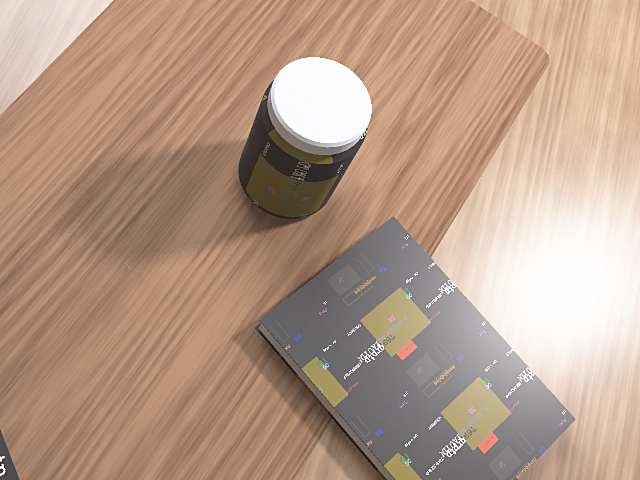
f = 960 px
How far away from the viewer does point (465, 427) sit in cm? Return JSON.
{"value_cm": 67.8}
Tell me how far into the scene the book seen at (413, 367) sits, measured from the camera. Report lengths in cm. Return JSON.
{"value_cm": 68.7}
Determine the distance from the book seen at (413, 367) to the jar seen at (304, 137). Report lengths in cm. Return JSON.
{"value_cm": 18.6}
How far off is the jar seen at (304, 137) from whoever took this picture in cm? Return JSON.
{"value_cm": 62.5}
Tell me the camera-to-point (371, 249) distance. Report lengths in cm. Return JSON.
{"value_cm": 71.6}
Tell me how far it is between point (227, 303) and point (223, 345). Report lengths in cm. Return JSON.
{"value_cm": 3.2}
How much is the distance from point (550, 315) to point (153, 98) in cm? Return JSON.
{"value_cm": 35.2}
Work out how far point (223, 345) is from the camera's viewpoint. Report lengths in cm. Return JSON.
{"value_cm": 67.7}
